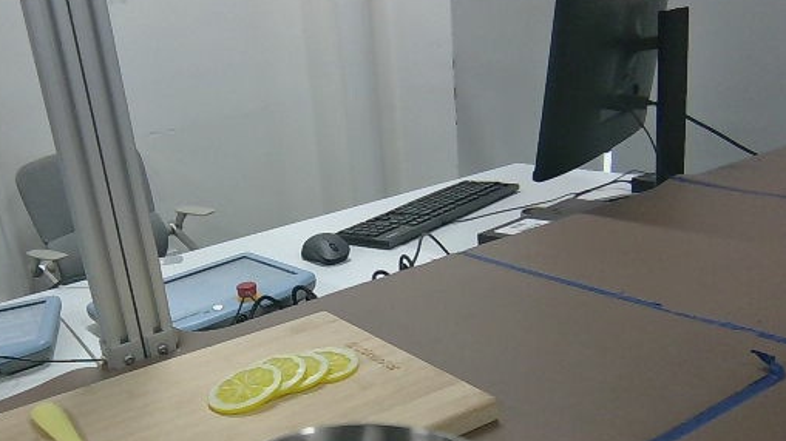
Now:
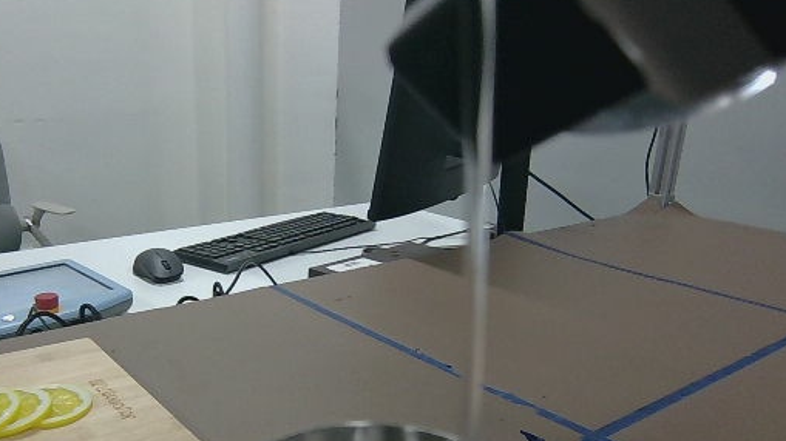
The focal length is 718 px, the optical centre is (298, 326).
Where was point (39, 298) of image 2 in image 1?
[240, 287]
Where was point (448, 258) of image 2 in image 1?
[617, 208]
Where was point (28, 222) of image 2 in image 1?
[172, 226]
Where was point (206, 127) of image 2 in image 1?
[322, 114]
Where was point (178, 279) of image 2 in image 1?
[345, 260]
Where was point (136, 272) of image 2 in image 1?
[306, 257]
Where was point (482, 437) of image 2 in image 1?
[709, 360]
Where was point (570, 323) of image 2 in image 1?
[765, 254]
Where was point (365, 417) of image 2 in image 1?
[595, 353]
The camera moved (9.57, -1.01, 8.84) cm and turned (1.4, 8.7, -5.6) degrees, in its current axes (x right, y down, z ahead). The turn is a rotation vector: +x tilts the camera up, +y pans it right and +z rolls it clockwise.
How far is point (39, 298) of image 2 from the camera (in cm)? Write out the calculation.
In image 1: (240, 287)
Lens distortion: small
Without the rotation = (240, 287) rotated by (-1.4, -8.7, 5.6) degrees = (132, 293)
Parallax in x = 132 - 39 = 93 px
Pixels from centre = 132 - 298 = -166 px
Depth = (focal length * move right - pixels from centre * move ahead) / parallax = (718 * 9.57 - (-166) * 8.84) / 93 = (6871.26 - (-1467.44)) / 93 = 8338.7 / 93 = 89.7 cm
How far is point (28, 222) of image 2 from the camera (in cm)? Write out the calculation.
In image 1: (172, 226)
Lens distortion: small
Without the rotation = (172, 226) rotated by (-1.4, -8.7, 5.6) degrees = (67, 223)
Parallax in x = 67 - 28 = 39 px
Pixels from centre = 67 - 298 = -231 px
Depth = (focal length * move right - pixels from centre * move ahead) / parallax = (718 * 9.57 - (-231) * 8.84) / 39 = (6871.26 - (-2042.04)) / 39 = 8913.3 / 39 = 228.5 cm
